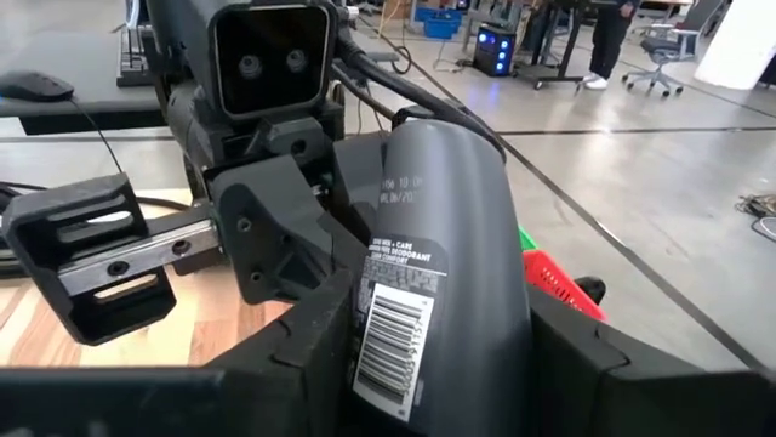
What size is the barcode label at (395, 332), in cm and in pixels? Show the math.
True size ~ 2.3 cm
Endpoints: (379, 408), (404, 291)
Size in the image = sqrt((404 - 379)**2 + (408 - 291)**2) = 120 px
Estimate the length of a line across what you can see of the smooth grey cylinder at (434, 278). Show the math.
True size ~ 3.3 cm
Endpoints: (362, 276), (522, 281)
Size in the image = sqrt((522 - 362)**2 + (281 - 276)**2) = 160 px
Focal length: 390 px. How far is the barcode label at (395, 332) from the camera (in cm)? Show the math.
Depth = focal length * true size / size in the image = 390 * 2.3 / 120 = 7.5 cm
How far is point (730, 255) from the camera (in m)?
2.162
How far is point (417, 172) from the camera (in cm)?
8.4
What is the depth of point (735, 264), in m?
2.101
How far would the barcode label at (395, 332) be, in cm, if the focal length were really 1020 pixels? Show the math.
Depth = focal length * true size / size in the image = 1020 * 2.3 / 120 = 19.6 cm
